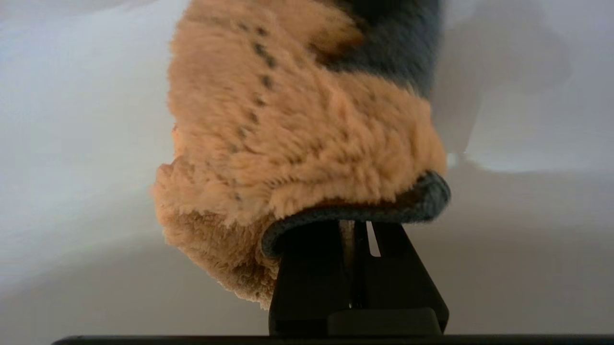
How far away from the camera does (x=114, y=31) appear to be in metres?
0.135

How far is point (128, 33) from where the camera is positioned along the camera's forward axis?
0.135m
